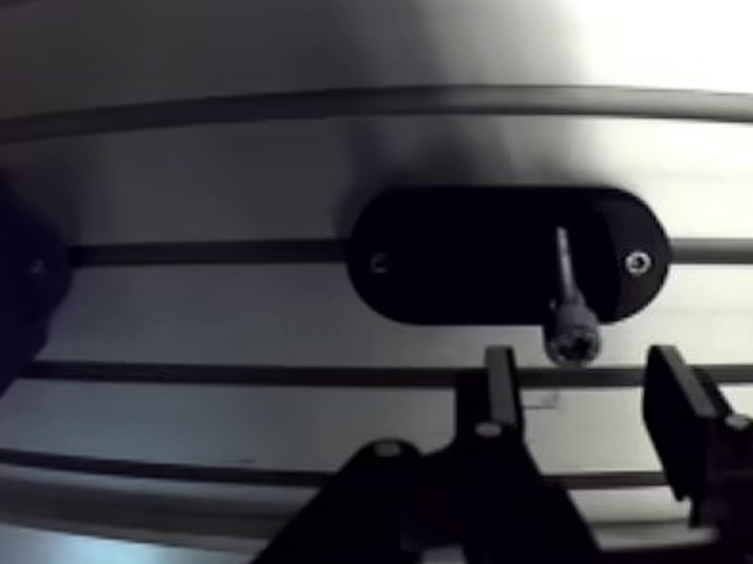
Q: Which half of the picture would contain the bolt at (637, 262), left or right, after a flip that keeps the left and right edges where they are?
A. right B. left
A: A.
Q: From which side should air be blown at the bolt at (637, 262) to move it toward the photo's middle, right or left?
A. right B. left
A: A.
